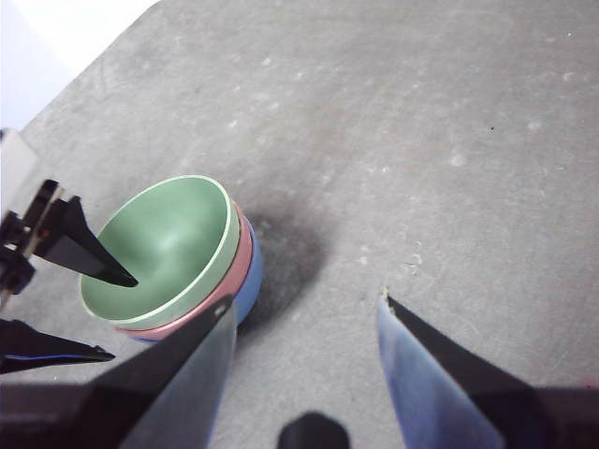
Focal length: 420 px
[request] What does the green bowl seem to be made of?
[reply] It seems to be made of plastic.
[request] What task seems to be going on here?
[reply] A robot arm seems to be stacking bowls inside one another, or handling a stack of them.
[request] Are the camera and pixel (128, 79) more than 60 centimeters apart?
[reply] Yes
[request] Work out how far the green bowl at pixel (169, 238) is from the camera's viewpoint. Report lengths in cm. Number only.
[reply] 44.3
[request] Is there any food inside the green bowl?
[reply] No, it's empty.
